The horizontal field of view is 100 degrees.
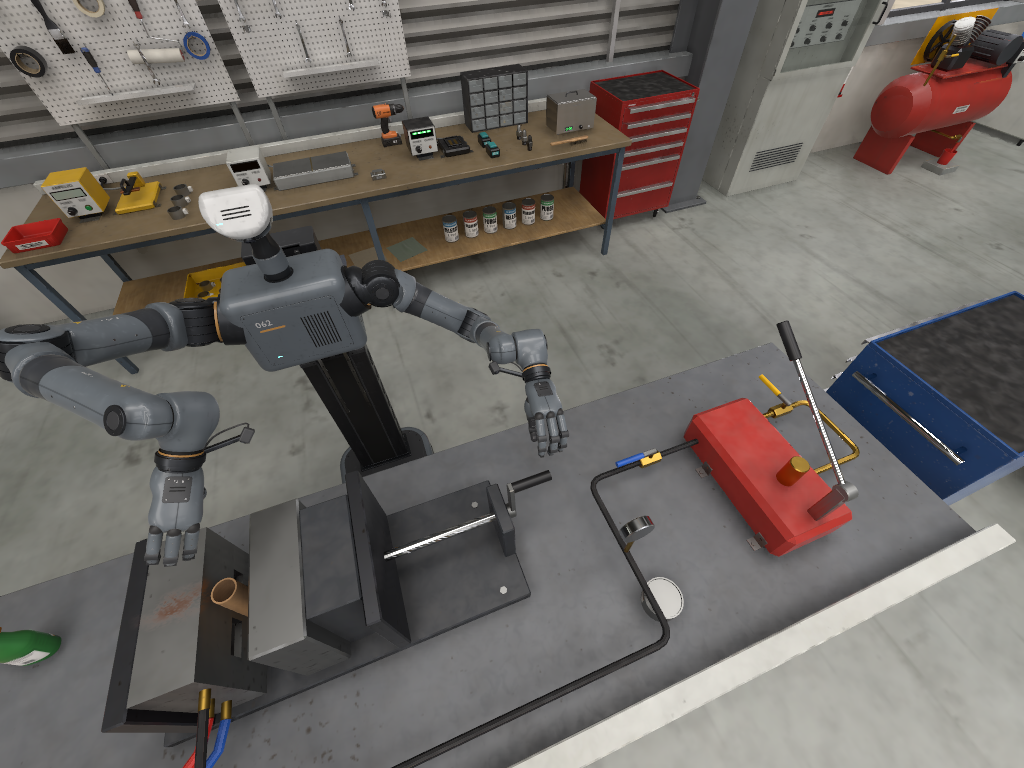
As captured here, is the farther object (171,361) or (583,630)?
(171,361)

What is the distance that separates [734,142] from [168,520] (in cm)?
446.2

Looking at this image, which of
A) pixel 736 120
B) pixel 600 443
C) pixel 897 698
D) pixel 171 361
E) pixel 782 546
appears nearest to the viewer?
pixel 782 546

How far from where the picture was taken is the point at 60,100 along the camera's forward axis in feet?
7.25

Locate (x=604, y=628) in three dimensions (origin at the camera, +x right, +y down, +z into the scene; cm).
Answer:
(21.6, 57.1, 99.9)

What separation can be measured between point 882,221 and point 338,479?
4.61 meters

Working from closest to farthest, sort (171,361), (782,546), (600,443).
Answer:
1. (782,546)
2. (600,443)
3. (171,361)

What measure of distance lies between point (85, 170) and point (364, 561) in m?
2.74

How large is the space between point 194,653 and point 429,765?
499 millimetres

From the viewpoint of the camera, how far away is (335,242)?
3.13 metres

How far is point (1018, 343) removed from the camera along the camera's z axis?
1.39m

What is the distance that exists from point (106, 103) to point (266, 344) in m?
2.40

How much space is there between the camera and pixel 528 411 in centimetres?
93.5

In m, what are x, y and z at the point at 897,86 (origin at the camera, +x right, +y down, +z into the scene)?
(3.307, -2.552, 3.669)

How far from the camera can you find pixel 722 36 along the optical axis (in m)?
2.88

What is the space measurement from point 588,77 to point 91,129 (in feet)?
10.23

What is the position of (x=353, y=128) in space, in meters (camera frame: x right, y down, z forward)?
(-1.034, -1.668, 2.791)

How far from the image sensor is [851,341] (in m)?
2.72

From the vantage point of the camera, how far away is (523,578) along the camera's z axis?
1044mm

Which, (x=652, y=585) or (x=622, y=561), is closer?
(x=652, y=585)

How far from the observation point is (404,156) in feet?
8.63

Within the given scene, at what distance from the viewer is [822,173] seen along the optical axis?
4.13 metres

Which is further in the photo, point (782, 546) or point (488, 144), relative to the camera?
point (488, 144)
